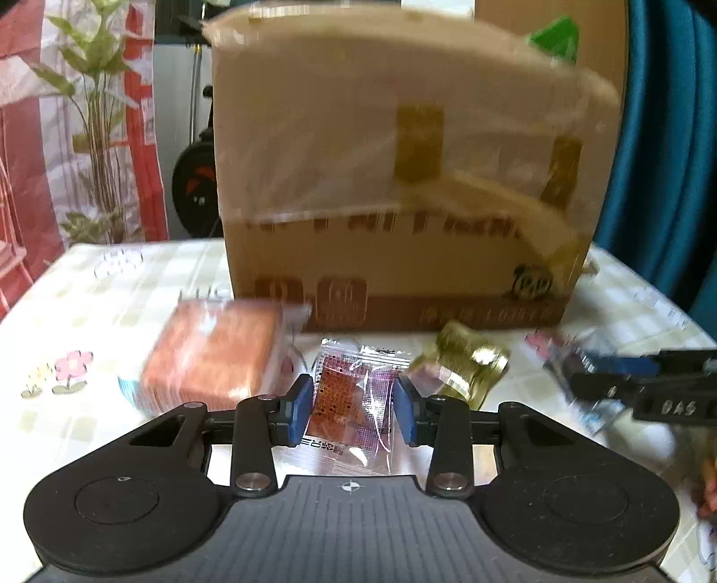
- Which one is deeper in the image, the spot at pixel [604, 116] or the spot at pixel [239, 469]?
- the spot at pixel [604, 116]
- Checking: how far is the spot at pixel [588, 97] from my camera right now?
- 15.7cm
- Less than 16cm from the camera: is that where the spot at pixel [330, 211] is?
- no
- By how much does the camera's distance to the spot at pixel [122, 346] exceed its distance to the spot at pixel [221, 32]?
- 8.4cm
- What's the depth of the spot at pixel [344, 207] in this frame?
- 19.9cm
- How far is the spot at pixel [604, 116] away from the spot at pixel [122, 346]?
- 40.3cm
